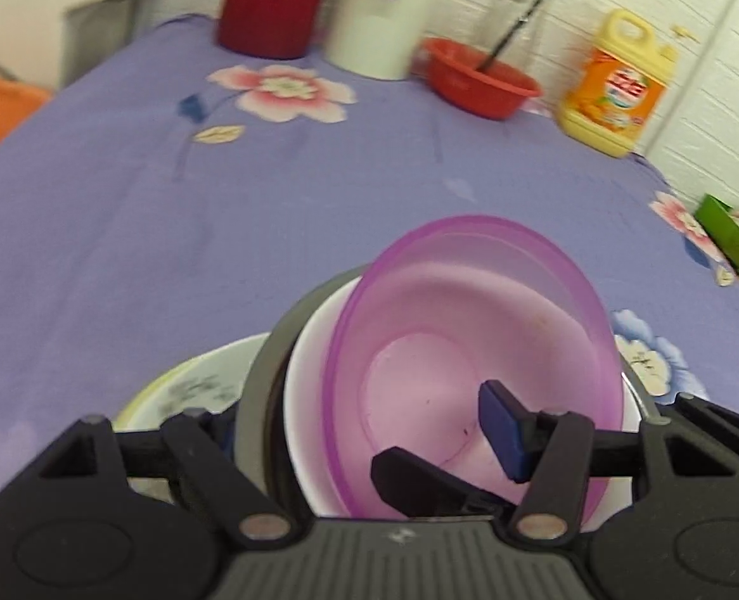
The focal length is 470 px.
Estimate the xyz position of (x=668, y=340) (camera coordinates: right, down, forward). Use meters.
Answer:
(0.266, 0.040, 0.360)

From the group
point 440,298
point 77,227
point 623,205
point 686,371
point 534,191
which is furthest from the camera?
point 623,205

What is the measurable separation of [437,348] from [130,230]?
21.6cm

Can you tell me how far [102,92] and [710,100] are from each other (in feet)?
3.33

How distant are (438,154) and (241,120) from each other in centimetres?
20.0

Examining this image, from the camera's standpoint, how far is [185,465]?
76mm

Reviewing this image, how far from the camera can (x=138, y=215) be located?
27.7 cm

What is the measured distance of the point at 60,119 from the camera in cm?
32.0

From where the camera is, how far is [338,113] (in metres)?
0.46

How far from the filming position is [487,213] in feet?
1.35

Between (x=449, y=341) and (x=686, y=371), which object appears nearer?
(x=449, y=341)

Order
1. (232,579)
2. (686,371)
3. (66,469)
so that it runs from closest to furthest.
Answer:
(232,579) < (66,469) < (686,371)

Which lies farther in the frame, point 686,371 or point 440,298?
point 686,371

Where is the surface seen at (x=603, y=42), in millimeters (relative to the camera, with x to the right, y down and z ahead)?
(353, -394, 579)

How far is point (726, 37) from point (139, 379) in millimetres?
1023

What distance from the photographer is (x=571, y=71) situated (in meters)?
0.70

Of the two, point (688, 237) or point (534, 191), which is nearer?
point (534, 191)

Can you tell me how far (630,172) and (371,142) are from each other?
48.3 cm

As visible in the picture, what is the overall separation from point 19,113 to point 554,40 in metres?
0.83

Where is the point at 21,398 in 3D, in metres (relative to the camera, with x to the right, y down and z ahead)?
(-0.165, 0.048, 0.174)

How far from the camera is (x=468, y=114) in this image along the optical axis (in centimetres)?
59.0

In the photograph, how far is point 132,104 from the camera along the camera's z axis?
0.37m

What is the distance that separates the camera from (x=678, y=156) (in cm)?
80.0
